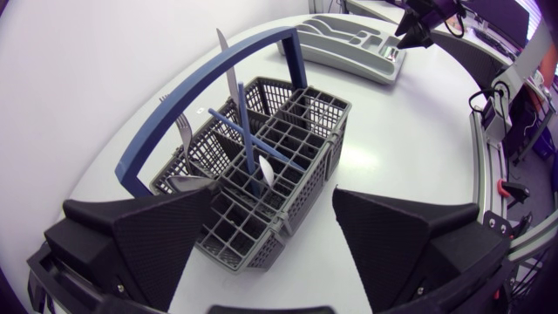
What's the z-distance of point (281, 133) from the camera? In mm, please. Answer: 206
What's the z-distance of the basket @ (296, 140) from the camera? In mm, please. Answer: 197
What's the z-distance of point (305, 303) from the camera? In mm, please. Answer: 188
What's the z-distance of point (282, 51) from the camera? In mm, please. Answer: 539
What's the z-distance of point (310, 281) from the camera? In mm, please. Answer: 206
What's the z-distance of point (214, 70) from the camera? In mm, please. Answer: 125
